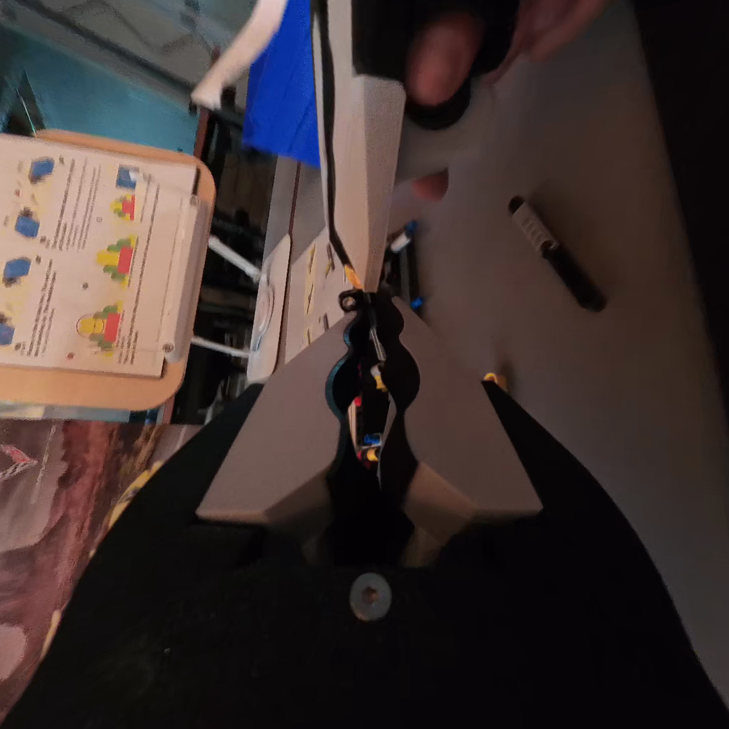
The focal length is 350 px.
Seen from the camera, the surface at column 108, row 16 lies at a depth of 136.7 in.
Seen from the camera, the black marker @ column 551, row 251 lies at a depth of 5.8 in.
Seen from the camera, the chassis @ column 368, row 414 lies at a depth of 8.7 in.
